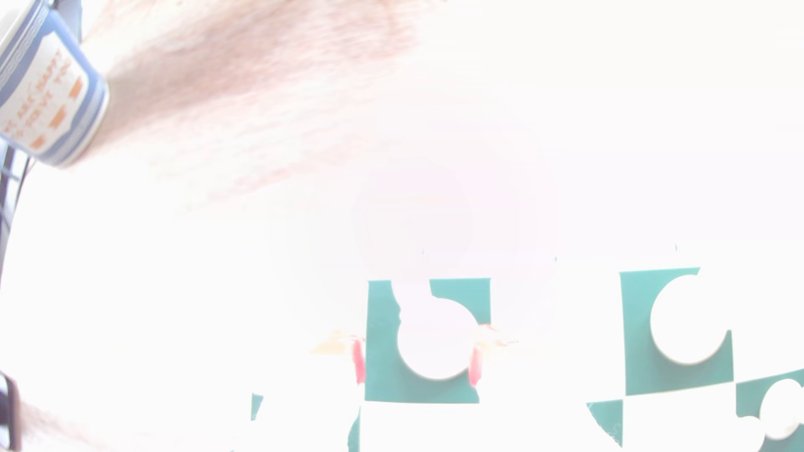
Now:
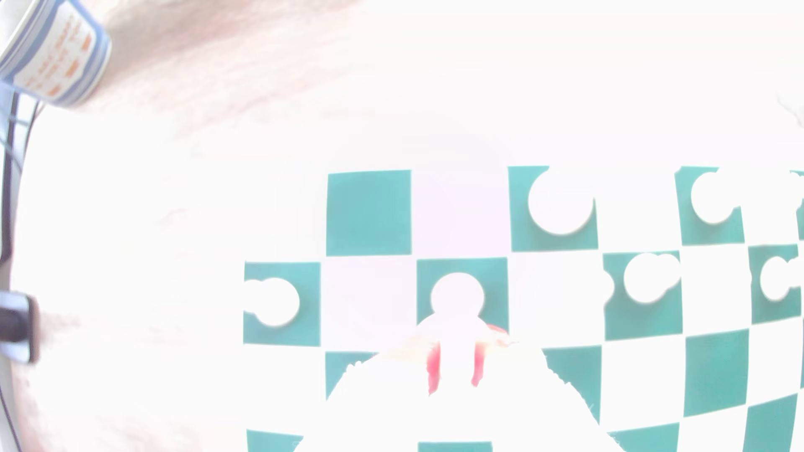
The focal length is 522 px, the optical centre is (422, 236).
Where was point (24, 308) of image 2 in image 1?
[4, 390]
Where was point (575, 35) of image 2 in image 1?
[689, 92]
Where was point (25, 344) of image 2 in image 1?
[6, 430]
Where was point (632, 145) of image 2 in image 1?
[767, 234]
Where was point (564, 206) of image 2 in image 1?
[695, 325]
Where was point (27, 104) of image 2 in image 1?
[20, 157]
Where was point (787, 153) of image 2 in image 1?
out of view
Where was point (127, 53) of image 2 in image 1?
[125, 107]
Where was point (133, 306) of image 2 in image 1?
[114, 424]
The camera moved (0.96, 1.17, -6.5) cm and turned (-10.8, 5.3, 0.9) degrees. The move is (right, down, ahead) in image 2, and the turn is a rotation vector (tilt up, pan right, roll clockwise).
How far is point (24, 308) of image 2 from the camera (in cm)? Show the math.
Same point in image 1: (4, 390)
Lens distortion: too large to triangulate
Estimated depth ≈ 22.5 cm
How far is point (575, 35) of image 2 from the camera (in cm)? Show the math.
Same point in image 1: (689, 92)
Lens distortion: too large to triangulate
Estimated depth ≈ 21.9 cm
